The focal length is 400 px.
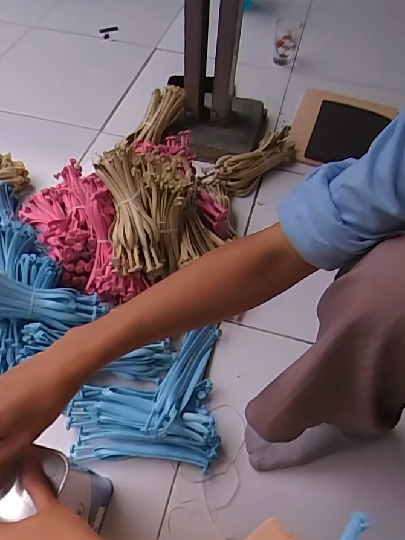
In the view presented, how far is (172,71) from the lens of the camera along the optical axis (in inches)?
44.34

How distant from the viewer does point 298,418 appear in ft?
1.36

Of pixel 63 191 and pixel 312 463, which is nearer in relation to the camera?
pixel 312 463

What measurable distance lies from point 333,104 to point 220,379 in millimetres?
688

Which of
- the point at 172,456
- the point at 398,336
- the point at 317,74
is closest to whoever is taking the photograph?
the point at 398,336

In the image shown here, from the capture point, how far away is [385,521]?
1.716ft

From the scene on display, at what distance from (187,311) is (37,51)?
3.510ft

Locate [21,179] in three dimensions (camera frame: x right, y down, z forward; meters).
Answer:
(-0.360, -0.180, 0.798)

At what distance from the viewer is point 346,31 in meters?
1.12

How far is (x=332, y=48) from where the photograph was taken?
1.12 meters

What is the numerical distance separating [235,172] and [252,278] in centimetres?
49.0

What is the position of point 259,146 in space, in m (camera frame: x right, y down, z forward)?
(0.119, -0.257, 0.834)

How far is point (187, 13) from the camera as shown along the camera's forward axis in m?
0.70

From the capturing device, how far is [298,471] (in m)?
0.56

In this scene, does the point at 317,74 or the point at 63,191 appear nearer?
the point at 63,191

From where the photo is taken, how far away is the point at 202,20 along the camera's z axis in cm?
75.9

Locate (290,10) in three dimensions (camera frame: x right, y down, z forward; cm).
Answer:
(26.1, -77.1, 119.3)

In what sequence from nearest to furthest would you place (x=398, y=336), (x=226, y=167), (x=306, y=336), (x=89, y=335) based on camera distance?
(x=398, y=336), (x=89, y=335), (x=306, y=336), (x=226, y=167)

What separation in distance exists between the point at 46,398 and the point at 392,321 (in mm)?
269

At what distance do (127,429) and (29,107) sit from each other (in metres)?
1.10

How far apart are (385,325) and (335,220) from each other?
0.08 meters

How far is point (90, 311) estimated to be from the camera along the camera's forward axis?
2.026 feet
